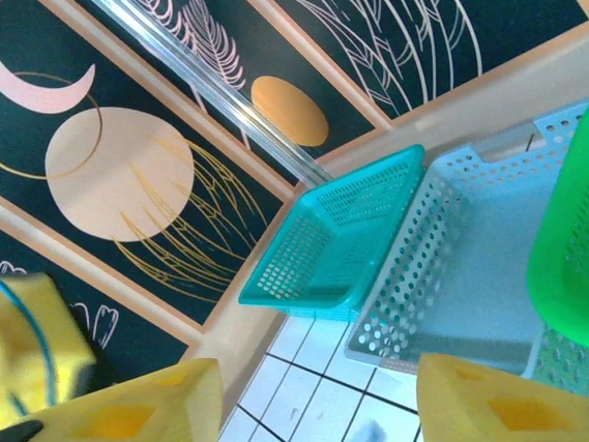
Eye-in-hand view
[INFO] the grey tray at 464,286 depth from viewpoint: 462 mm
[INFO] measured depth of pixel 145,272: 758 mm
[INFO] camera range to pixel 67,168: 721 mm
[INFO] pixel 226,85 distance from viewpoint: 834 mm
[INFO] pixel 409,275 vs pixel 15,356 closest: Pixel 15,356
[INFO] pixel 565,28 depth value: 422 mm
